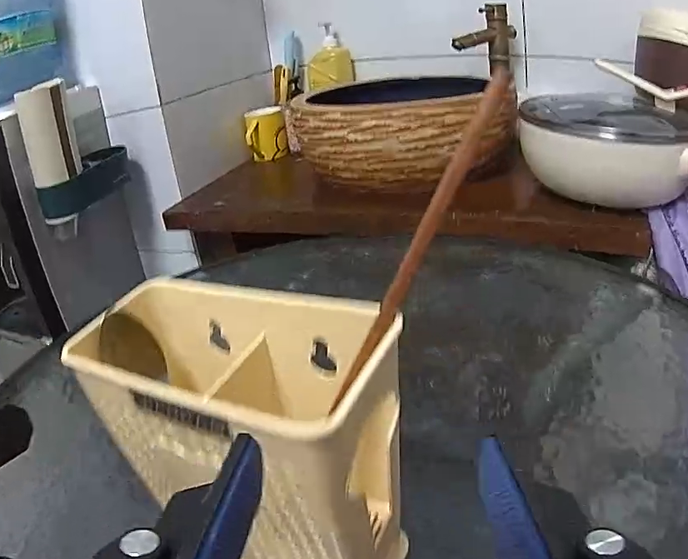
Q: Report the depth value at the point at <113, 333>. I need it in m.
A: approx. 0.234 m
Q: Does the point at <351, 540> appear deeper in the image than the point at <596, 388>? Reply YES or NO.
A: NO
Q: I need to know: is the point at <483, 430> over 0.79 m from the camera? Reply YES or NO.
A: NO
Q: So how far is the point at <351, 540> from the point at <318, 359> (m)?
A: approx. 0.082 m
Q: How far does the point at <318, 359> lie from the point of view of this shot (m)?
A: approx. 0.230 m
Q: Please tell me the depth of the point at <331, 276> as seen from the camera. I need it in m.
A: approx. 0.580 m
